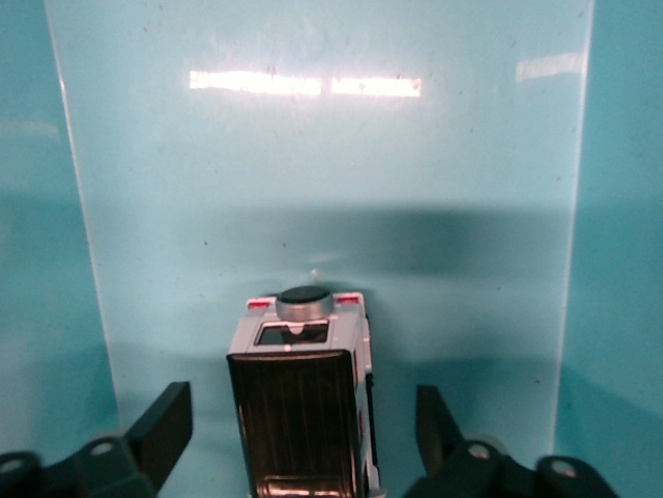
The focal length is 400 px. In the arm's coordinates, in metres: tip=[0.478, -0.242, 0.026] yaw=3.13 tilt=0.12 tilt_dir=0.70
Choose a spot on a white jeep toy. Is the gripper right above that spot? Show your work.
White jeep toy: pixel (306, 410)
Going straight down, the gripper lands at: (307, 396)
Error right in the picture ~ 0.003 m
Error up in the picture ~ 0.010 m (measured parallel to the ground, though from here the point appears below the landing spot)
Picture right, in the arm's axes = (cos(yaw), sin(yaw)) = (cos(3.13), sin(3.13)) = (-1.000, 0.012)
Picture up, in the arm's axes = (-sin(yaw), cos(yaw)) = (-0.012, -1.000)
Move = error right * picture right + error up * picture up = 0.003 * (-1.000, 0.012) + 0.010 * (-0.012, -1.000) = (-0.003, -0.010) m
Target = tip + move = (0.478, -0.242) + (-0.003, -0.010) = (0.475, -0.252) m
Length of the move = sqrt((-0.003)**2 + (-0.010)**2) = 0.010 m
Lined up (within 0.02 m)? 0.010 < 0.02, so yes
